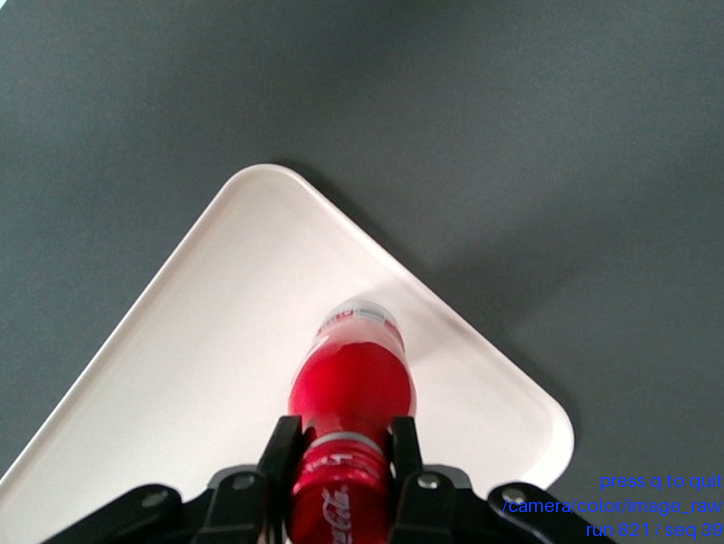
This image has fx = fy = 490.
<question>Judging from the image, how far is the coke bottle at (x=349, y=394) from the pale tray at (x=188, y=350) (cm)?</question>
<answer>approx. 20.7 cm</answer>
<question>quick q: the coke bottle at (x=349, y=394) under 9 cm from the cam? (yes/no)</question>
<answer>no</answer>
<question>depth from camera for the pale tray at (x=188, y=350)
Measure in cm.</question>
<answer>approx. 32.6 cm</answer>
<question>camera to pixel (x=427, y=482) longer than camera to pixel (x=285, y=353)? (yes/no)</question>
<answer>no</answer>
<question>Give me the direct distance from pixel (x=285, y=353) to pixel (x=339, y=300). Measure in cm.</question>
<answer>approx. 5.1 cm</answer>
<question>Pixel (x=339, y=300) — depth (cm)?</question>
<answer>approx. 30.7 cm</answer>
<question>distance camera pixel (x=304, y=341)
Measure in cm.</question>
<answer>approx. 31.4 cm</answer>
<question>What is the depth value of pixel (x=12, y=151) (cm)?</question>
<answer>approx. 33.1 cm</answer>
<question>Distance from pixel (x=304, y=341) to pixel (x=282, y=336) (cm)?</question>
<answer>approx. 1.4 cm</answer>
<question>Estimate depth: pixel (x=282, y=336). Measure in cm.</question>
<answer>approx. 31.5 cm</answer>
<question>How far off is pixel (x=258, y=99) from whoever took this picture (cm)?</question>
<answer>approx. 30.2 cm</answer>
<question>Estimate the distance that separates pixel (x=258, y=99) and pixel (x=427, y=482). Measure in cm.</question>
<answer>approx. 26.0 cm</answer>
